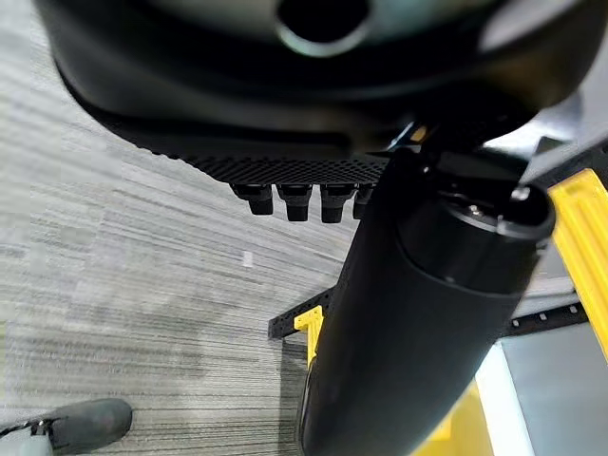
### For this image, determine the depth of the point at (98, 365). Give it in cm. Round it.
47 centimetres

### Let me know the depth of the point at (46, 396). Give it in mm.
418 millimetres

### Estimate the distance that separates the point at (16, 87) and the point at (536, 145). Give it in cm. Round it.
86 centimetres

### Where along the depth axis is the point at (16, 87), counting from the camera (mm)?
562 millimetres

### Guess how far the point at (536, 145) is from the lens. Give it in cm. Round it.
6 centimetres

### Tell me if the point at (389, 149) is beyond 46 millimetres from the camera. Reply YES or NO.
YES

